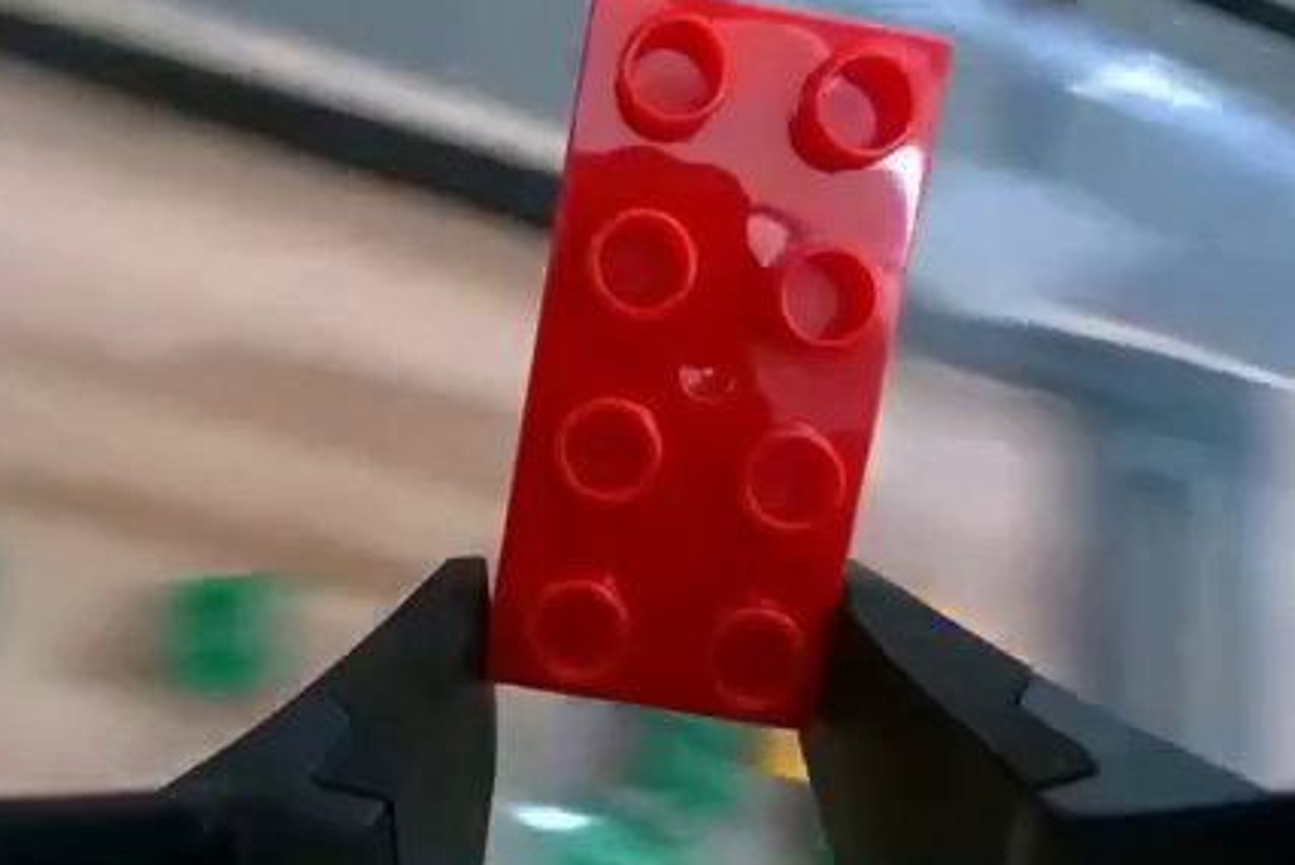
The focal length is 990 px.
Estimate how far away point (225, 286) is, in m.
0.33
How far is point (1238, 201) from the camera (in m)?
0.49
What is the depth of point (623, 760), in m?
0.31
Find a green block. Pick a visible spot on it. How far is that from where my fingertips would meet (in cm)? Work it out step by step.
Where the fingertips would meet: at (657, 593), depth ≈ 10.9 cm
Green block: at (222, 608), depth ≈ 28.9 cm
Forward = object depth - fingertip depth = 28.9 - 10.9 = 18.0 cm
Right of the fingertips ≈ -11.0 cm
Down from the fingertips ≈ 3.5 cm
Straight-line distance = √(forward² + right² + down²) = √(18.0² + (-11.0)² + 3.5²) = 21.4 cm
